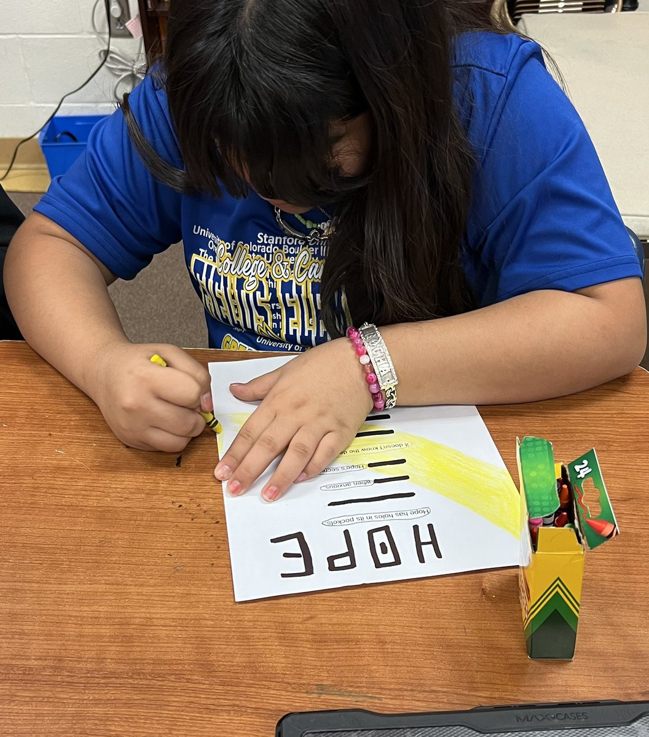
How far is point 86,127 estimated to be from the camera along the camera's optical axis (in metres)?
2.44

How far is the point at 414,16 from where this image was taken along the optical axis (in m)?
0.61

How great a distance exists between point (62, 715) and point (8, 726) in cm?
3

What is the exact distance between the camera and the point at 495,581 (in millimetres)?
546

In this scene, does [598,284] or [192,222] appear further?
[192,222]

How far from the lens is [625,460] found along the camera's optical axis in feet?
2.12

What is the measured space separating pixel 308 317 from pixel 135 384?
0.25m

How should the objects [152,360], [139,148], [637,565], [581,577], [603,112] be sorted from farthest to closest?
1. [603,112]
2. [139,148]
3. [152,360]
4. [637,565]
5. [581,577]

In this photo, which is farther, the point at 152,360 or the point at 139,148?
the point at 139,148

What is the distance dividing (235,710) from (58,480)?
0.27 meters

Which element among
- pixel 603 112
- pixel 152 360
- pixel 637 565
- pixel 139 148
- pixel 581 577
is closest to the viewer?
pixel 581 577

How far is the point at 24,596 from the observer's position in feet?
1.77

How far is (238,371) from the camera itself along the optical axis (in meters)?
0.77

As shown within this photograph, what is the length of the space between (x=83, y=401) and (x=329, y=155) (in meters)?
0.34

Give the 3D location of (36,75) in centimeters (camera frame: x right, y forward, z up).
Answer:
(-95, 242, 97)

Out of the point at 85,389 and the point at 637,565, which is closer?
the point at 637,565

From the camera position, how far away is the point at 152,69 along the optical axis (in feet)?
2.57

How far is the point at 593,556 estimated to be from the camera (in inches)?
22.1

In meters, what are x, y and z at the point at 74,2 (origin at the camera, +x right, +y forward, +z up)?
(-0.77, 2.27, 1.13)

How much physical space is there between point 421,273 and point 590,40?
3.88 feet

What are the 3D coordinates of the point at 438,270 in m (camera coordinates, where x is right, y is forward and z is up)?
(0.12, 0.78, 0.10)

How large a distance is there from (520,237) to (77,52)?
2.10 m

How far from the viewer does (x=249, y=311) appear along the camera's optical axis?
34.1 inches
